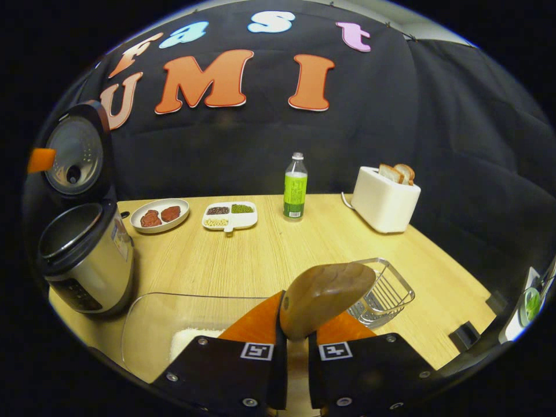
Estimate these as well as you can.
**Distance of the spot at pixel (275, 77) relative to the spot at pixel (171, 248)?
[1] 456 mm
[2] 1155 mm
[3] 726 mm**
[3]

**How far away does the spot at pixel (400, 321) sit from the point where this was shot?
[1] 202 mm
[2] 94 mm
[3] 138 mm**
[1]

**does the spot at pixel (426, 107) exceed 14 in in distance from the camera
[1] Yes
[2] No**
[1]

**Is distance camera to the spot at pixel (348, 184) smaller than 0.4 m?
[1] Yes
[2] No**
[2]

